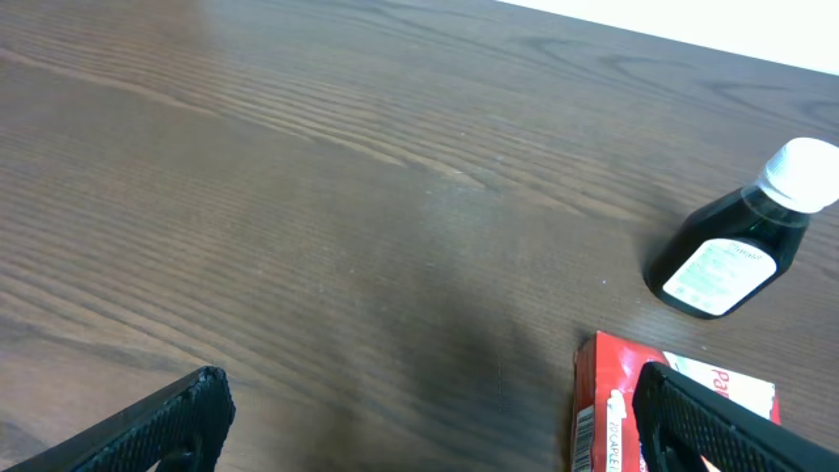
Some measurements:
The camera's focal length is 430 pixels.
<question>Someone sees this photo directly on a screen. Which half, left or right, should they look at to find the part of the red box at <610, 361>?</question>
<answer>right</answer>
<question>Would tapping the white cap at <800, 177> from the left move it closer to the middle of the image?</question>
<answer>no</answer>
